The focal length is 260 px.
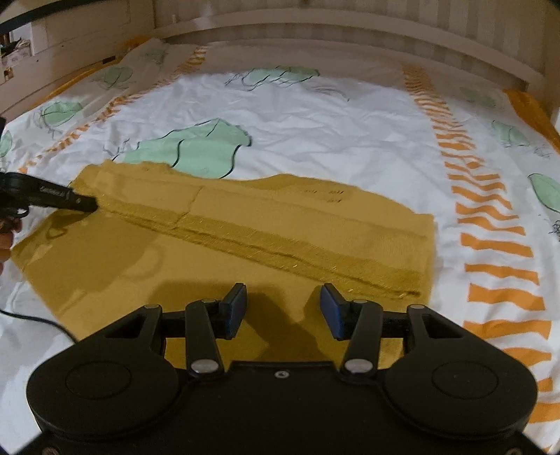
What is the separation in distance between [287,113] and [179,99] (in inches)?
12.73

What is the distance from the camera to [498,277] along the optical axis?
0.560 ft

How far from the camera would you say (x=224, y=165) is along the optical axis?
0.300m

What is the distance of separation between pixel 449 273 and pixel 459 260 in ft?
0.071

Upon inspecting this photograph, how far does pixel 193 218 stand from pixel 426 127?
391 mm

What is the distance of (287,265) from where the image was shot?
0.186 metres

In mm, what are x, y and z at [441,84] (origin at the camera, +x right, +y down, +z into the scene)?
(501, -464, 620)

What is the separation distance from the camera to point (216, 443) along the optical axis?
0.113 feet

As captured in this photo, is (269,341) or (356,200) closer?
(269,341)

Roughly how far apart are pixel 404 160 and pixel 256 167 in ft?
0.605

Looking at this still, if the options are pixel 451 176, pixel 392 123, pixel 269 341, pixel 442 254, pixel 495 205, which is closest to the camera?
pixel 269 341

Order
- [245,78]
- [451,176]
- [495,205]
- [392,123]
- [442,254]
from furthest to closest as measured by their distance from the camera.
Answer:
1. [245,78]
2. [392,123]
3. [451,176]
4. [495,205]
5. [442,254]

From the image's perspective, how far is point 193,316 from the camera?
3.27 inches

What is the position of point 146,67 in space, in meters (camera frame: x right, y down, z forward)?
(-0.527, -0.627, 0.756)

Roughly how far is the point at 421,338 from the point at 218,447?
0.061 m

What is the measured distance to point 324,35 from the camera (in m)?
0.821

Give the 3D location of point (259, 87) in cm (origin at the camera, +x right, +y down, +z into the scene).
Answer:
(-5.9, -35.4, 57.5)

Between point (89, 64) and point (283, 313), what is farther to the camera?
point (89, 64)

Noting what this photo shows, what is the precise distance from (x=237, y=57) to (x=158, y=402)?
3.482 feet

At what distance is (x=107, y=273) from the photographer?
18.7 centimetres

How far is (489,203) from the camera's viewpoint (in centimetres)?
23.9

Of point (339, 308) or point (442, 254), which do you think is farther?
point (442, 254)

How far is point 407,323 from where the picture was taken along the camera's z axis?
0.082 m
